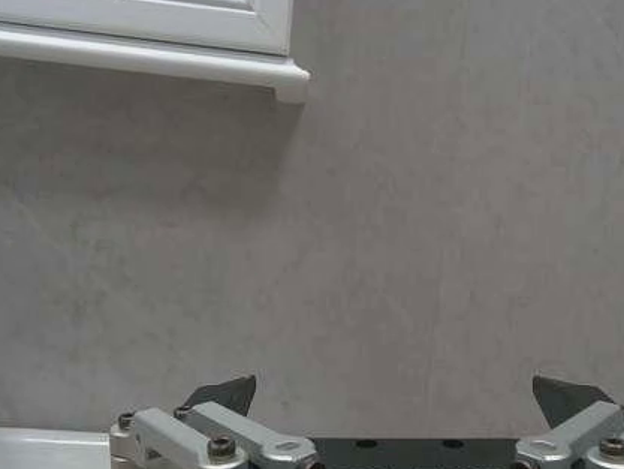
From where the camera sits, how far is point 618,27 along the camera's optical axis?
60.0cm

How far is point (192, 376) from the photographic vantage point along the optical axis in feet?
2.085

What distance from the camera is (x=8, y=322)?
0.622 meters

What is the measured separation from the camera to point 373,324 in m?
0.637

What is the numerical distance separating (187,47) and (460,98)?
0.282 metres

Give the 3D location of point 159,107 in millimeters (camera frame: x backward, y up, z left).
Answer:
(-607, 128, 152)

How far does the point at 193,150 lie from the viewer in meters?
0.612

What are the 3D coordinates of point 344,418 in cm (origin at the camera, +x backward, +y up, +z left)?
(-64.6, -20.6, -3.7)

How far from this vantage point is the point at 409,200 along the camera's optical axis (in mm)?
623

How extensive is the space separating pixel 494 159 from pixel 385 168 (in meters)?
0.119

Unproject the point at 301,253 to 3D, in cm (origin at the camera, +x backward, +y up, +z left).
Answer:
(-62.6, -2.1, 1.0)

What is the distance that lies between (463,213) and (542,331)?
0.543 feet

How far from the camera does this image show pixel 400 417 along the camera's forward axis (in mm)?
648

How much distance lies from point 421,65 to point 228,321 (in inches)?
13.30

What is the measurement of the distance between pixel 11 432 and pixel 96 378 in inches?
3.80

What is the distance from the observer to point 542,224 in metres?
0.625

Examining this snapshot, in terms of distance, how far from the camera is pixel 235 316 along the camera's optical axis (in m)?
0.630

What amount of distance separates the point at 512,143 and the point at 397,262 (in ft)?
0.588
